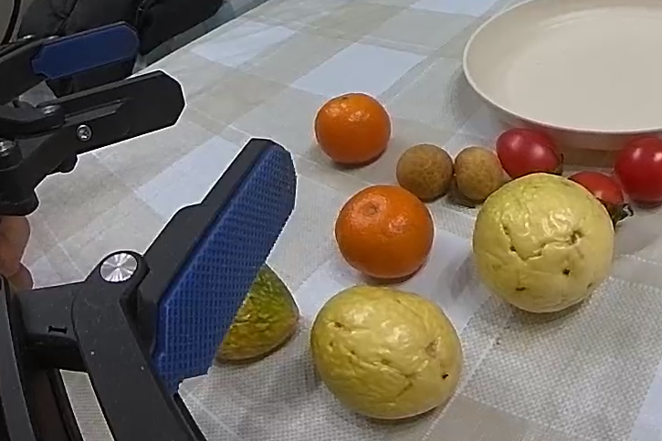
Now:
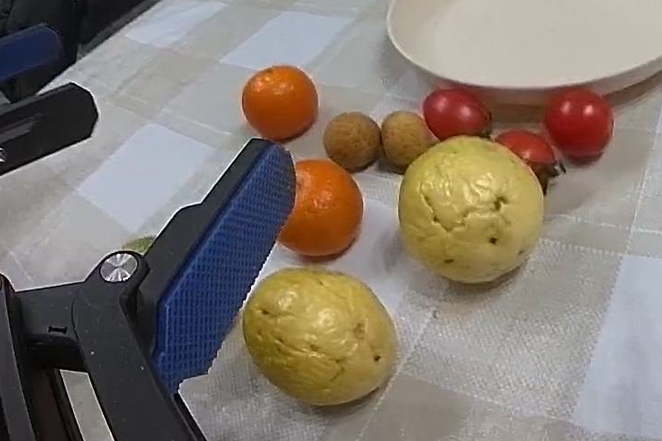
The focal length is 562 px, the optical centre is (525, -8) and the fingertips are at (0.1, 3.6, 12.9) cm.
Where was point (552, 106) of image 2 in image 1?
[624, 151]
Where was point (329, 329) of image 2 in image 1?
[403, 345]
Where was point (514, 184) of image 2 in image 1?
[590, 220]
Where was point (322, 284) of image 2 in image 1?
[400, 302]
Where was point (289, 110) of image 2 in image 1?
[363, 137]
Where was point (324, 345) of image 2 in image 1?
[397, 360]
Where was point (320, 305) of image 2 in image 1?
[396, 321]
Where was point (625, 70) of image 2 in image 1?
out of view
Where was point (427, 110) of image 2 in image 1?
[501, 148]
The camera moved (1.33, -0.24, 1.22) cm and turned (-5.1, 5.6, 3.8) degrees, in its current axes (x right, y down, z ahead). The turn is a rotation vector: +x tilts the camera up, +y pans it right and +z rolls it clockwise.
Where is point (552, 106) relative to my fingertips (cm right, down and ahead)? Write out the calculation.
In image 1: (624, 151)
Lens distortion: too large to triangulate
Depth by eye ≈ 25.9 cm
Right of the camera = (x - centre x) · depth / focal length = (552 - 525) · 25.9 / 562 = 1.2 cm
Down from the camera = (y - centre y) · depth / focal length = (106 - (-8)) · 25.9 / 562 = 5.3 cm
From the fingertips = (right, down, depth) - fingertips = (1.2, 5.3, 25.9) - (0.1, 3.6, 12.9) = (1.1, 1.7, 13.0) cm
Would the fingertips close on that exact spot? no
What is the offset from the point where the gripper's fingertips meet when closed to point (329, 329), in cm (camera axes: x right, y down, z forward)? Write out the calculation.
In image 1: (403, 345)
Lens distortion: too large to triangulate
Depth by eye ≈ 13.9 cm
Right of the camera ≈ -5.9 cm
Down from the camera ≈ 10.1 cm
From the fingertips = (right, down, depth) - fingertips = (-5.9, 10.1, 13.9) - (0.1, 3.6, 12.9) = (-6.0, 6.5, 1.0) cm
Would the fingertips close on that exact spot? no
